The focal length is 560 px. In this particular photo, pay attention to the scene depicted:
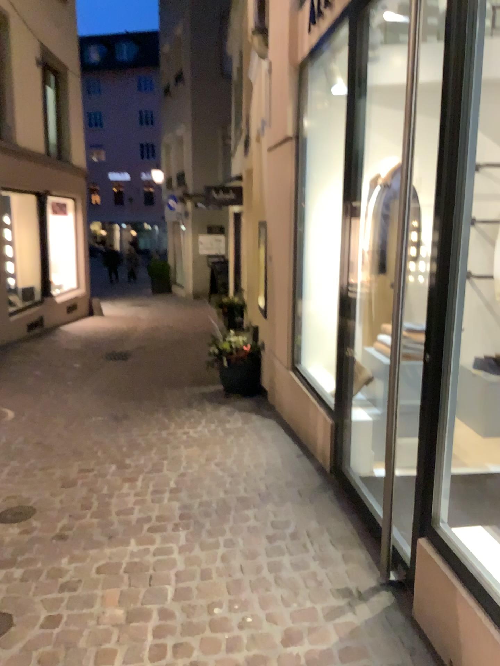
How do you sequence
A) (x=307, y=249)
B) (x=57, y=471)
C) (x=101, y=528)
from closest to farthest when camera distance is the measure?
1. (x=101, y=528)
2. (x=57, y=471)
3. (x=307, y=249)

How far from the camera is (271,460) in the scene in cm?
357

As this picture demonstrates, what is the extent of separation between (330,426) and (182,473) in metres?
0.95

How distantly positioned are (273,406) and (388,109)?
237cm

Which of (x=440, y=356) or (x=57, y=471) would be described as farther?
(x=57, y=471)

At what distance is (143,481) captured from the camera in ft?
10.8

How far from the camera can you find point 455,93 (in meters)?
1.71

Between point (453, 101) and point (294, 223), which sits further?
point (294, 223)

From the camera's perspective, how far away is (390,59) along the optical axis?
376cm

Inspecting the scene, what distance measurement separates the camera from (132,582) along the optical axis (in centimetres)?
230

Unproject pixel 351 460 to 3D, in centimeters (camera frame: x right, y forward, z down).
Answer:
(60, 328, 79)

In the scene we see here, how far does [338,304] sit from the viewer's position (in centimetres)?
314

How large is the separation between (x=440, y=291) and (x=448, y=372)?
27cm

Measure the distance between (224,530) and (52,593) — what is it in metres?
0.81

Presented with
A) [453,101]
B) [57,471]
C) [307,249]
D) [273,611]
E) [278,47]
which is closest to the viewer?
[453,101]

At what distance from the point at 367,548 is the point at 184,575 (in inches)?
32.2

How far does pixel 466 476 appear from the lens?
3350 mm

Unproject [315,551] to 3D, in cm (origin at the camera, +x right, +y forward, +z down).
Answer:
(30, 249, 101)

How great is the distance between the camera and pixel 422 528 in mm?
2053

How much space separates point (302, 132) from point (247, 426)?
89.3 inches

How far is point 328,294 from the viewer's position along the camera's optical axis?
13.7 feet

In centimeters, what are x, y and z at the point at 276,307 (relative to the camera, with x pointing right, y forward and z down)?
(21, 423, -14)

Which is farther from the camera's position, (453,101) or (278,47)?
(278,47)
